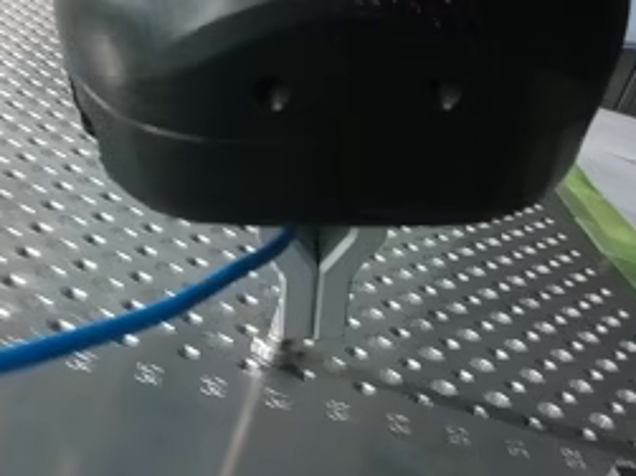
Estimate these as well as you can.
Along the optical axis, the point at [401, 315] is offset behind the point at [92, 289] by 5.0 cm.
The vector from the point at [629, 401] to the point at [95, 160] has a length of 24.6 cm.
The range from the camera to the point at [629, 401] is 30.2 cm.
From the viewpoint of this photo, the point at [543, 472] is 24.2 cm away.
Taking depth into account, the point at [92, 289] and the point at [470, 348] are 14.3 cm apart.
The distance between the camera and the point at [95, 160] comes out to 34.9 cm.
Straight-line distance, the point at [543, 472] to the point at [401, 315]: 8.5 cm.
